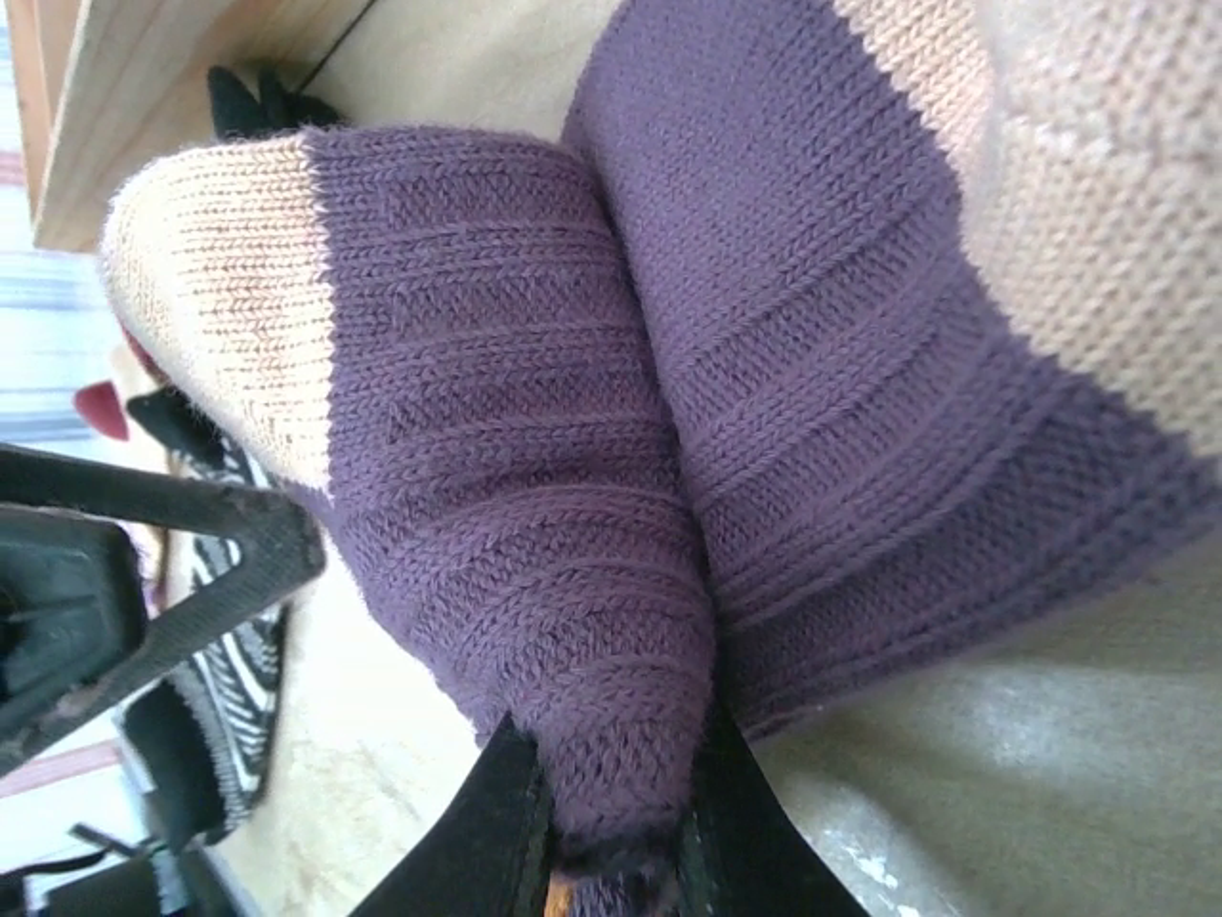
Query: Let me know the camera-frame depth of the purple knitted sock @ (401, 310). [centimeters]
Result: 8.2 cm
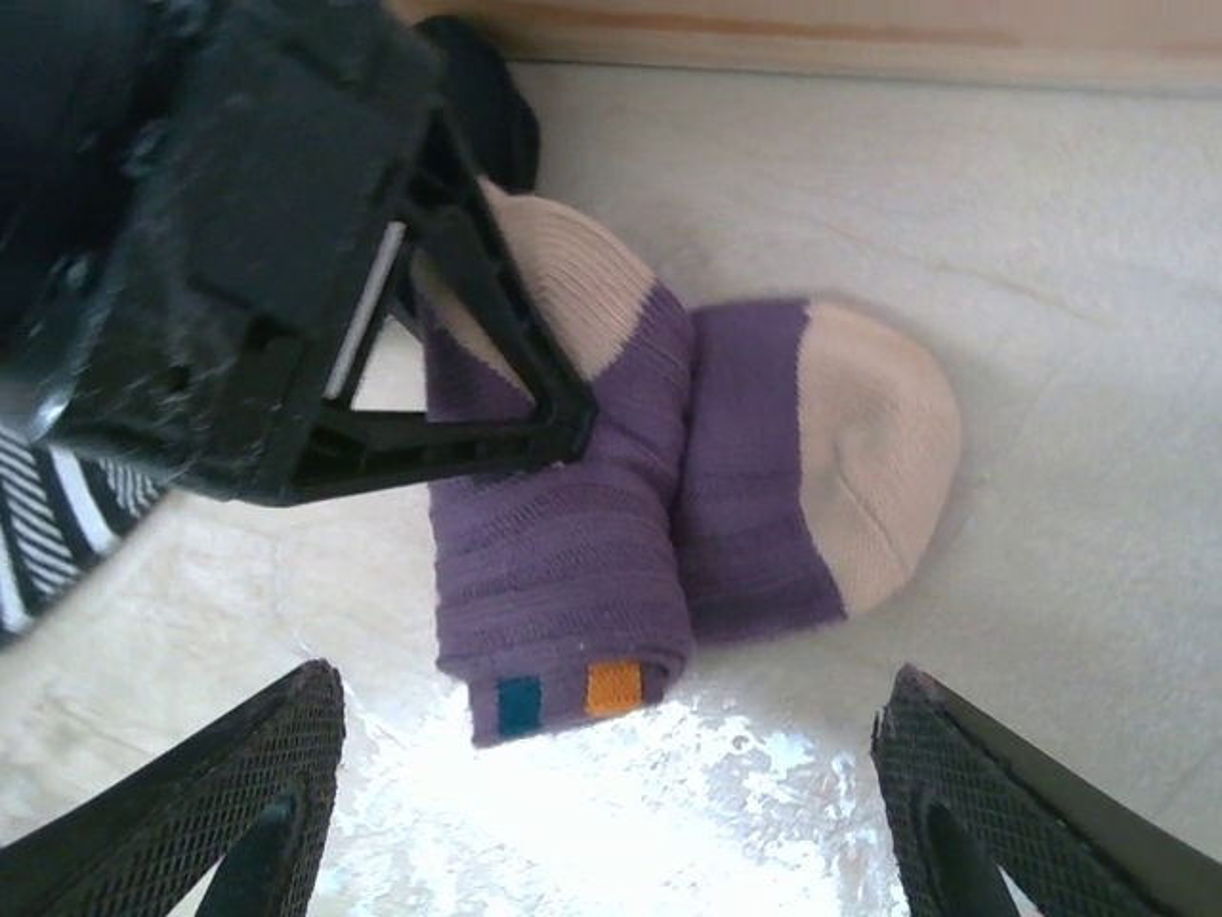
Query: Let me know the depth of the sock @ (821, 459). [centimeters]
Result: 16.3 cm
